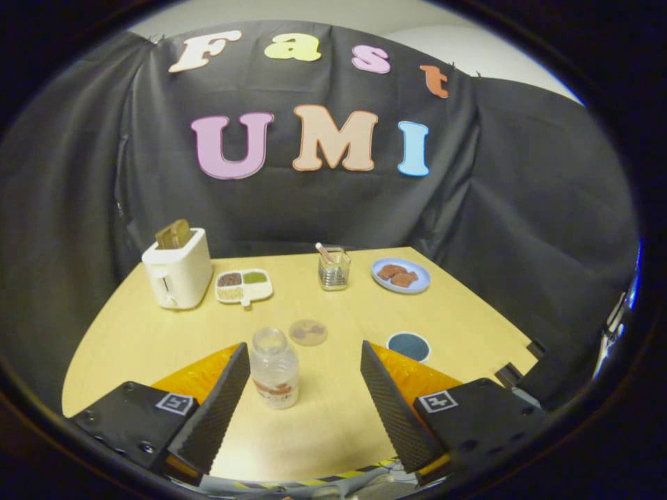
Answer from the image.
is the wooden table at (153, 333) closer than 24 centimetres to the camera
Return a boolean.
False

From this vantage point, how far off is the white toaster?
~40.1 centimetres.

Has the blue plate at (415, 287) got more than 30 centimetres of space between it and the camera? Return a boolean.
True

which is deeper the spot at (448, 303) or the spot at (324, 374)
The spot at (448, 303).

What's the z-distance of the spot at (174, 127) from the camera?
~54.8 centimetres.

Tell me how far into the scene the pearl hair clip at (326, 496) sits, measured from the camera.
Not in view.

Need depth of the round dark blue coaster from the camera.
~34.3 centimetres.

